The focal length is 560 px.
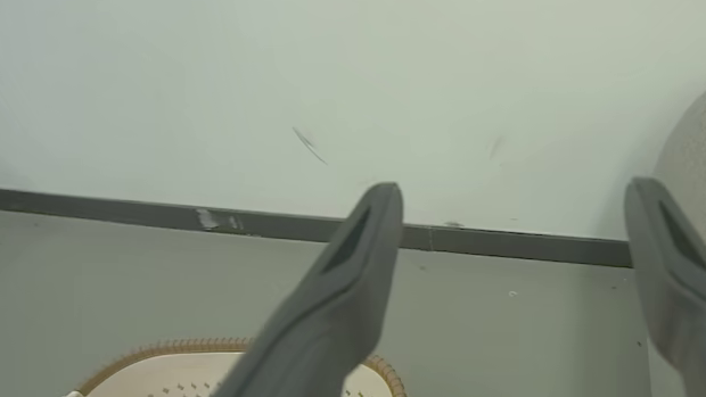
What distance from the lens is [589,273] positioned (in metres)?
0.712

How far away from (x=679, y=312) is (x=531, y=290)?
677 millimetres

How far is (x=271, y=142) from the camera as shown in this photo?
78.4cm

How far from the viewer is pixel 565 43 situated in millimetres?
543

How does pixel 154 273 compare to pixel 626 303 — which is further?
pixel 154 273

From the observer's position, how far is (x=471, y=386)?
0.624 meters

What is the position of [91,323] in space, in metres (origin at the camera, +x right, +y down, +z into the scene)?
(-0.330, 0.162, 0.823)

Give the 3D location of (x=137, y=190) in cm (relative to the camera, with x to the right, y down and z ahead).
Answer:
(-31.7, -1.3, 94.2)

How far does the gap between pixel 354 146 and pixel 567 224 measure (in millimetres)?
293

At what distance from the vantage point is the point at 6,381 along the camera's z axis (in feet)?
2.521

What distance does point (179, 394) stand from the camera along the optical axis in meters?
0.579

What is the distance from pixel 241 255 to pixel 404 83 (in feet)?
1.244

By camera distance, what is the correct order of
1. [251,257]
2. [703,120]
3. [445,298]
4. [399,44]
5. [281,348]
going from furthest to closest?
[251,257] > [445,298] > [399,44] > [703,120] > [281,348]

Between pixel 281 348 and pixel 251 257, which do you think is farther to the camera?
pixel 251 257

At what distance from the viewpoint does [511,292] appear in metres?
0.717

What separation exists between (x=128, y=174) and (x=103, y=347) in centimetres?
26.5

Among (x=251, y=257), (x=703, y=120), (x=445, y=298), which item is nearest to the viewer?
(x=703, y=120)

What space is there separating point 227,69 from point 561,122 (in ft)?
1.353

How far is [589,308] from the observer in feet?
2.194

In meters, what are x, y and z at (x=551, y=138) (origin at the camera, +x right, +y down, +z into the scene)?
(0.229, -0.069, 0.620)

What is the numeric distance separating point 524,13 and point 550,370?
397mm

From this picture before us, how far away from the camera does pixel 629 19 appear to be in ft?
1.645

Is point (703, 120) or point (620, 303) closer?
point (703, 120)
